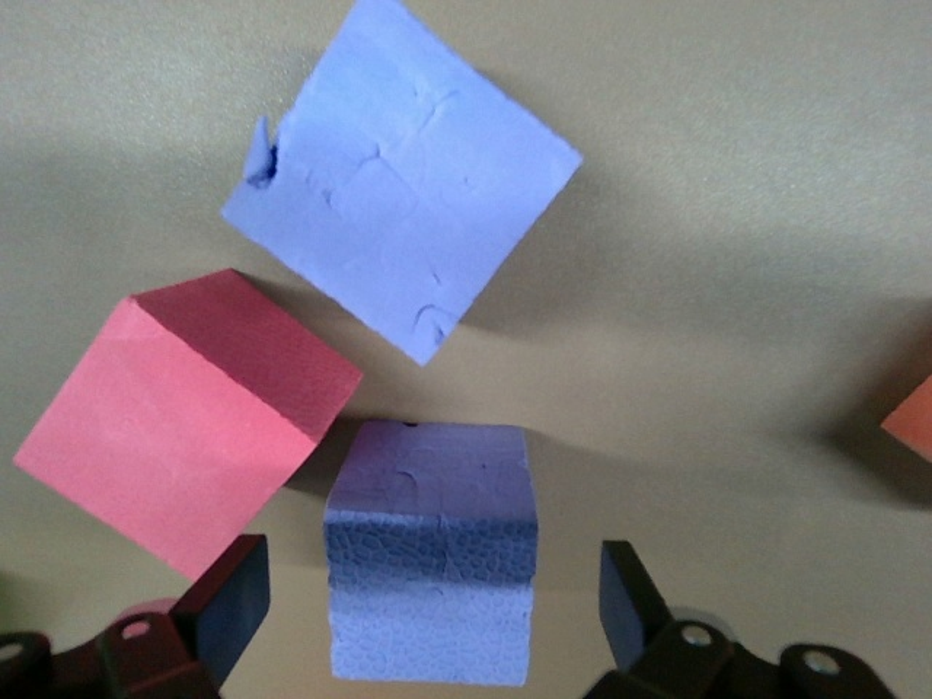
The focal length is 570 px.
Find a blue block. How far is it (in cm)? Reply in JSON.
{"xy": [402, 178], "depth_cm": 12.7}
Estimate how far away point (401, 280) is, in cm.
13.4
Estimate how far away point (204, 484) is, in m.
0.149
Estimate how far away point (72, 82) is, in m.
0.178
